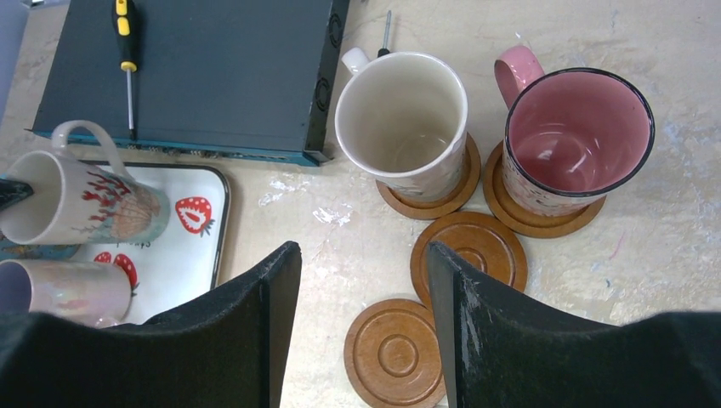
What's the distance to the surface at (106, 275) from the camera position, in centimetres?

Roughly 44.9 cm.

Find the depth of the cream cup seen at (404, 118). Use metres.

Roughly 0.339 m.

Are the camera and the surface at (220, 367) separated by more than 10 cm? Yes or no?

No.

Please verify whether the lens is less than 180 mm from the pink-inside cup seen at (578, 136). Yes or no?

No.

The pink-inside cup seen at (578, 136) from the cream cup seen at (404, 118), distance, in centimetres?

Roughly 15.5 cm.

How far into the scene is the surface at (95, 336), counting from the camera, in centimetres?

Roughly 4.1 cm.

